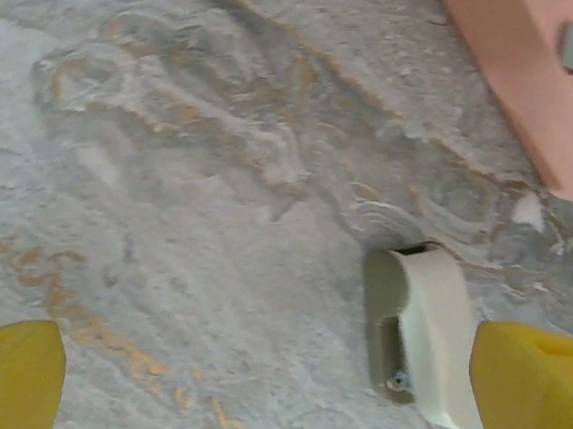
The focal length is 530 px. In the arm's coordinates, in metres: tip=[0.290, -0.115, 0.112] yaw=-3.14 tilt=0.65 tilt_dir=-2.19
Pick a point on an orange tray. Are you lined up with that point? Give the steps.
Orange tray: at (493, 48)
Where the gripper would land if lowered vertically: (153, 271)
Offset right in the picture ≈ 0.139 m
Offset up in the picture ≈ 0.089 m
Picture right, in the arm's axes = (cos(yaw), sin(yaw)) = (cos(-3.14), sin(-3.14)) = (-1.000, -0.002)
Picture up, in the arm's axes = (-sin(yaw), cos(yaw)) = (0.002, -1.000)
Move = offset right × picture right + offset up × picture up = 0.139 × (-1.000, -0.002) + 0.089 × (0.002, -1.000) = (-0.139, -0.089) m
Goal = tip + move = (0.290, -0.115) + (-0.139, -0.089) = (0.151, -0.204) m
Distance to move = √((-0.139)² + (-0.089)²) = 0.165 m
Lined up (within 0.02 m)? 0.165 ≥ 0.02, so no
